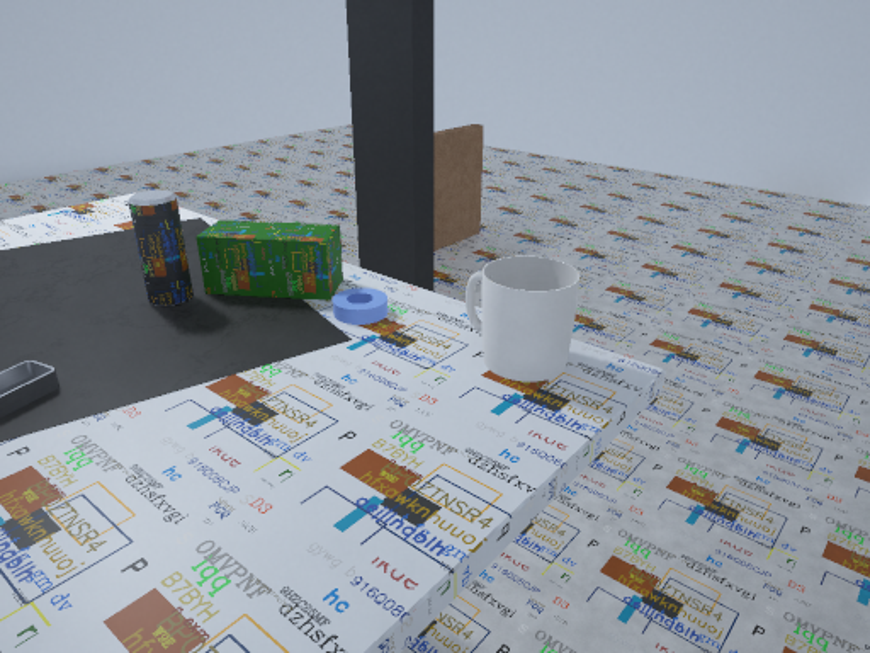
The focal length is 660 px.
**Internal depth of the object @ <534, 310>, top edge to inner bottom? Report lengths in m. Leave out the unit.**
0.096

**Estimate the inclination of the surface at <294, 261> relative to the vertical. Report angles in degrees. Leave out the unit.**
0

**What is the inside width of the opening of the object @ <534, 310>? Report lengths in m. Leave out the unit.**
0.092

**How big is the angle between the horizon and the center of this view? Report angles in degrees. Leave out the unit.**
26

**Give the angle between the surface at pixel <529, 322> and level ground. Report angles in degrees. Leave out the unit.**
89

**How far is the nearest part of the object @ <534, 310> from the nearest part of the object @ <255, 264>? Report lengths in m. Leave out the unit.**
0.198

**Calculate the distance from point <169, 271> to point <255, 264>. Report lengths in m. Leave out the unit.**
0.101

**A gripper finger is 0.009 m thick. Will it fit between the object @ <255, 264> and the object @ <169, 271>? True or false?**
true

